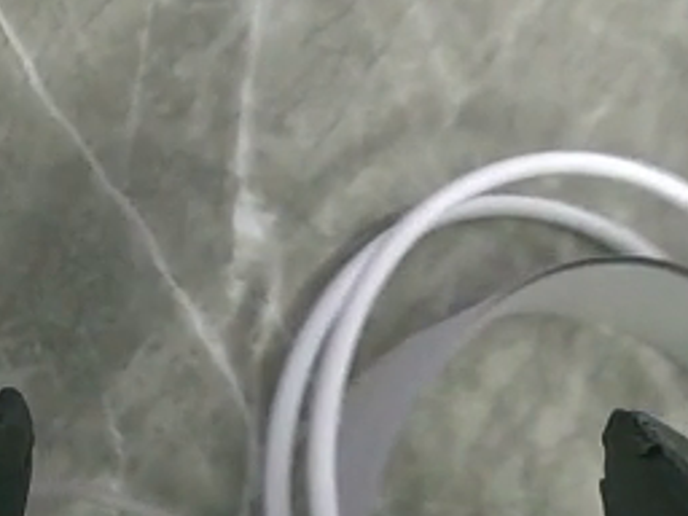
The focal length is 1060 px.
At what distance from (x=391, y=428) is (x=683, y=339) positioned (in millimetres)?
126

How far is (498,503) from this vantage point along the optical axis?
11.83 inches

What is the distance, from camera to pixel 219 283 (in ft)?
0.893

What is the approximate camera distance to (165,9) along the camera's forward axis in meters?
0.277

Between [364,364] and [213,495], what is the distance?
0.055 meters

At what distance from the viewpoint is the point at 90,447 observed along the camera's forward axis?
250mm

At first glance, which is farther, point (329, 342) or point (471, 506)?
point (471, 506)

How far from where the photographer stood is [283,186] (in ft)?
0.934

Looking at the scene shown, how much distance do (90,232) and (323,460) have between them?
8.2 centimetres

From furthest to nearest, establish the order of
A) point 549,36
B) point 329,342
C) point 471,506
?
point 549,36 → point 471,506 → point 329,342

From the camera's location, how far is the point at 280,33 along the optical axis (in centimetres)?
29.1

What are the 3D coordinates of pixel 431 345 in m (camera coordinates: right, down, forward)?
(0.023, 0.023, 0.274)

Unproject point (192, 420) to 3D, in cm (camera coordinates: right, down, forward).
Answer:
(-3.8, 4.1, 26.3)

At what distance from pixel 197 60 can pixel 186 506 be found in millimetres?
115

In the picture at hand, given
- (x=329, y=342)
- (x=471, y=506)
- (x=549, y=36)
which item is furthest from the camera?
(x=549, y=36)

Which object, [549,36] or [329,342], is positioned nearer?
[329,342]

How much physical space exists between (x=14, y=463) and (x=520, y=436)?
195 mm

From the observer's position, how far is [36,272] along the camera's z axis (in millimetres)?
251

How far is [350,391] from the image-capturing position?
10.84 inches

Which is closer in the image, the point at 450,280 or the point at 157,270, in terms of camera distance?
the point at 157,270

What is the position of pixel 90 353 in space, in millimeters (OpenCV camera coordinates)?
(-61, 23, 254)

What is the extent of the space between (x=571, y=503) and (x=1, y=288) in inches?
6.89

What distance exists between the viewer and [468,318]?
278 mm
